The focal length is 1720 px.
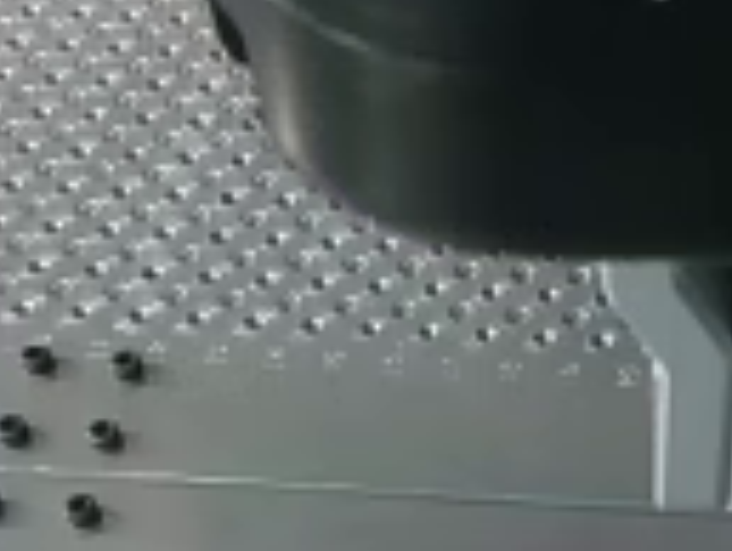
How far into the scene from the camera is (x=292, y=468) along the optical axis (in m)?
0.555

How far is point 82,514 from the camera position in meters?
0.549

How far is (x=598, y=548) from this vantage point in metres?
0.523

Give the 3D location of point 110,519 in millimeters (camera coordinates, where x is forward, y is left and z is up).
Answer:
(548, 79, -76)

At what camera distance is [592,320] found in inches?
23.19

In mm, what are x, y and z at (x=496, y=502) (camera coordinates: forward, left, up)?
(539, -41, -71)

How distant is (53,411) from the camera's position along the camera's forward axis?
1.902ft

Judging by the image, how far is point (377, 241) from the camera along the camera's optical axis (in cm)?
62.6

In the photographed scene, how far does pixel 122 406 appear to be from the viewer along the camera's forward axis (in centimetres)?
58.0

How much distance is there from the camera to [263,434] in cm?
56.6

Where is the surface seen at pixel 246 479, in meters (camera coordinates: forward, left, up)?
(0.554, 0.038, -0.065)

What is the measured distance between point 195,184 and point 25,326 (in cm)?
8.6

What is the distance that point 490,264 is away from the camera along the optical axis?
2.007 feet
